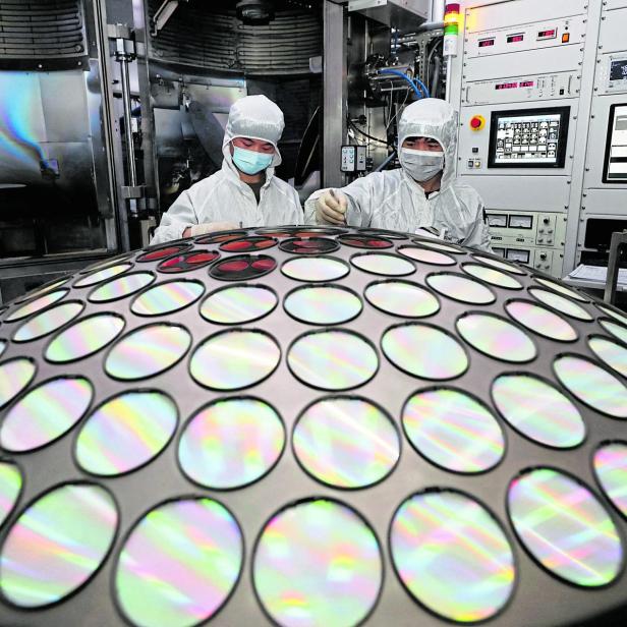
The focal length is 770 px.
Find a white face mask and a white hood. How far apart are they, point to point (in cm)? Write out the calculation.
White face mask: at (421, 163), depth ≈ 251.7 cm
White hood: at (433, 127), depth ≈ 244.3 cm
Offset across the image ≈ 10.2 cm
Depth offset = 251.7 - 244.3 = 7.4 cm
Straight-line distance = √(offset across the image² + depth offset²) = √(10.2² + 7.4²) = 12.6 cm
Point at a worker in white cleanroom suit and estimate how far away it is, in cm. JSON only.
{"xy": [413, 185], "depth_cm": 260.7}
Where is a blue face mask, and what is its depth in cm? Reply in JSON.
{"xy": [250, 160], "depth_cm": 243.4}
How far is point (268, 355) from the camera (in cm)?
124.5
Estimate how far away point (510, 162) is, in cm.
317.3
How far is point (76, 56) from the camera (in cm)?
287.3
